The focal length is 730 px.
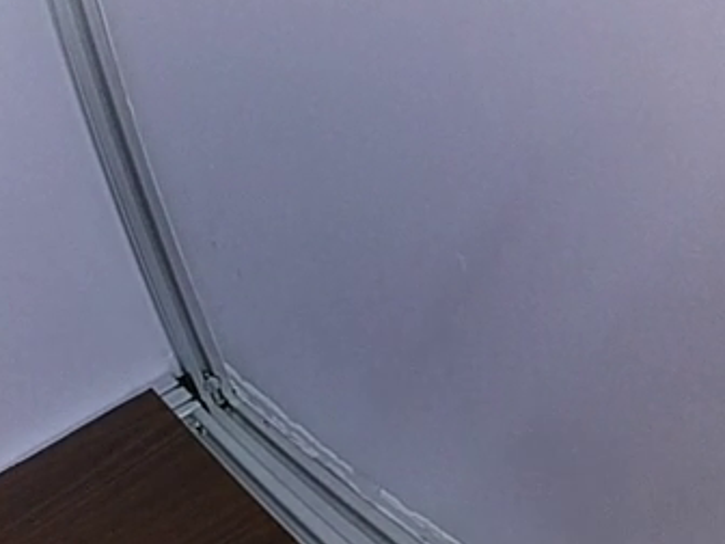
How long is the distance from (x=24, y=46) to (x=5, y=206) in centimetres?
11.6

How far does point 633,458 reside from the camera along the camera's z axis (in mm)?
230

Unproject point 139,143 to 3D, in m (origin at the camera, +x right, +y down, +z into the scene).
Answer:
(-0.164, -0.094, 0.516)

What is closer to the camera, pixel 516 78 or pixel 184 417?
pixel 516 78

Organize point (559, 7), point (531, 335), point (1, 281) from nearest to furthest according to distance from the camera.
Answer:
point (559, 7)
point (531, 335)
point (1, 281)

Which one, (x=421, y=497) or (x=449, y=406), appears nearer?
(x=449, y=406)

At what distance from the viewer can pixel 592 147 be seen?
194mm

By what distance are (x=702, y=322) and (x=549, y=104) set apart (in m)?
0.075

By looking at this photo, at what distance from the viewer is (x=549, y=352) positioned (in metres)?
0.245

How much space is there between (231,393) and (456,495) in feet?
0.838

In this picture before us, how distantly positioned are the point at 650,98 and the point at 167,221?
427 mm

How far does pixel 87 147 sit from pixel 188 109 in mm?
147

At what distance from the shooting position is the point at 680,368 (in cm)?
19.8

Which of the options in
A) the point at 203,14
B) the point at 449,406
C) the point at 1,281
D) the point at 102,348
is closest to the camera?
the point at 449,406

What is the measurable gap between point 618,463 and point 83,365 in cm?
44.0

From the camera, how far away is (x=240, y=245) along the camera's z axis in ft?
1.435

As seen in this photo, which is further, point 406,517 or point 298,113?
point 406,517

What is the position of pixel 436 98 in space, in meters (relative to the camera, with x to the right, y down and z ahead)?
(0.024, -0.058, 0.239)

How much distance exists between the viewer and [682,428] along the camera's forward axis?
20.6 centimetres

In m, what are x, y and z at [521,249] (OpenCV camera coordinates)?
(0.052, -0.007, 0.236)

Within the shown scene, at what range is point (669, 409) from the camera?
0.207 metres

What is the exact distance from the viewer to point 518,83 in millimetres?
206

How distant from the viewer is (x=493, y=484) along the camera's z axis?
12.32 inches
